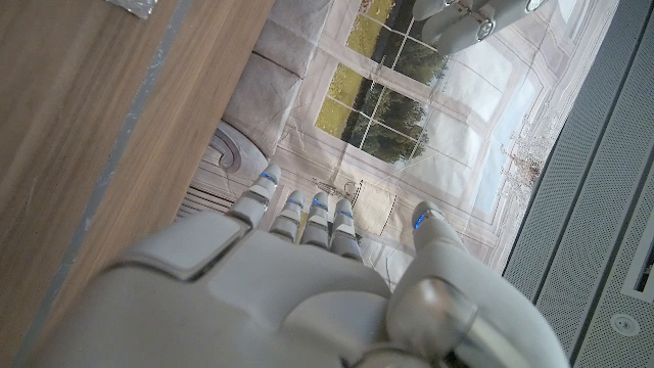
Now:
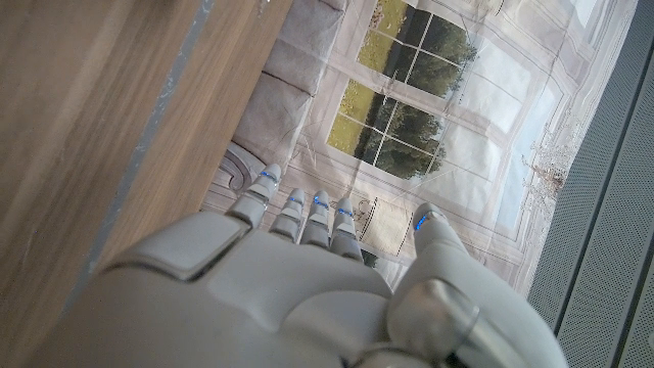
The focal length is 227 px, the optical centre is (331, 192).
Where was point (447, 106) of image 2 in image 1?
[431, 94]
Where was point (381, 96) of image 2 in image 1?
[369, 81]
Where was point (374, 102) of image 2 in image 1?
[362, 87]
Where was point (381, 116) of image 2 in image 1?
[368, 100]
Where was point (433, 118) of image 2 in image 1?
[418, 104]
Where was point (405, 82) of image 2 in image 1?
[392, 68]
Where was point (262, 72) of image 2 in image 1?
[252, 51]
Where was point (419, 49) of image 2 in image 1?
[407, 36]
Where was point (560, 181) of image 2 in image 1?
[536, 170]
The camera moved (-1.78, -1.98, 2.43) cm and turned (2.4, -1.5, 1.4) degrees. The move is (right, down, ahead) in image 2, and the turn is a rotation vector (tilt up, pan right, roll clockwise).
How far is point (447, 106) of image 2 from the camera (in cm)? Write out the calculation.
Match in image 1: (431, 94)
Lens distortion: small, but non-square pixels can throw off triangulation
Depth ≈ 53.2 cm
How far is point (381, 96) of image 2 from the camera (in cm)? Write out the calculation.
Match in image 1: (369, 81)
Lens distortion: small, but non-square pixels can throw off triangulation
Depth ≈ 54.1 cm
